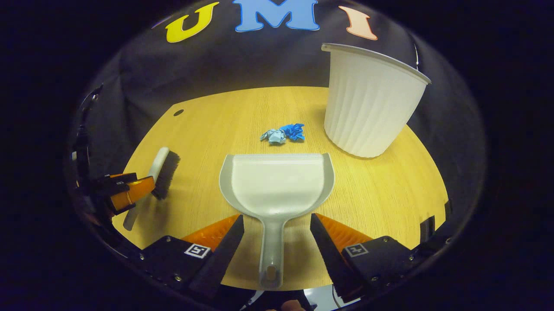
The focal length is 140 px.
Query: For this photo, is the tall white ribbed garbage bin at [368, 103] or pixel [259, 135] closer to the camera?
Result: That would be the tall white ribbed garbage bin at [368, 103].
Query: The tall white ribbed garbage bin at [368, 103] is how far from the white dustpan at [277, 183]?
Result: 196 mm or so.
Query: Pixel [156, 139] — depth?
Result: 352 mm.
